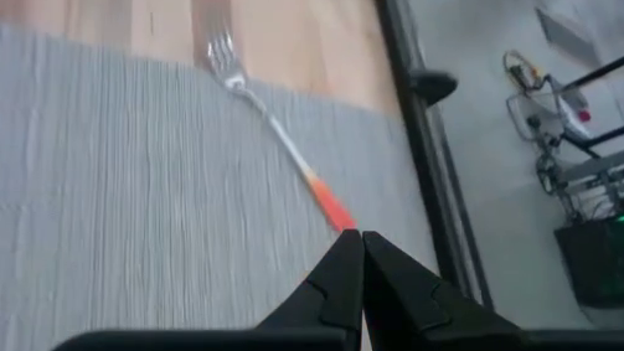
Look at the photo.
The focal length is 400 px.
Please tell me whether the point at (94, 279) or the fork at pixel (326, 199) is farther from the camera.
The fork at pixel (326, 199) is further away.
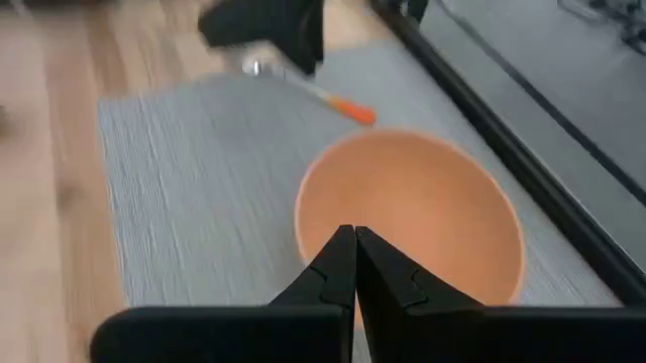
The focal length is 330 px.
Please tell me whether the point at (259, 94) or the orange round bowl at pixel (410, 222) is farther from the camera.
The point at (259, 94) is further away.
